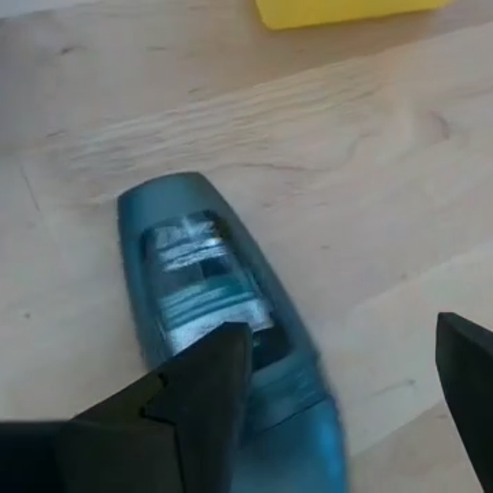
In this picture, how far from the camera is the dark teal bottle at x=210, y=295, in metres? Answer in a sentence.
The dark teal bottle at x=210, y=295 is at a depth of 0.121 m.
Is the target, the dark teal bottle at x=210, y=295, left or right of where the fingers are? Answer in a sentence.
Compared with the jaws, the dark teal bottle at x=210, y=295 is off to the left.
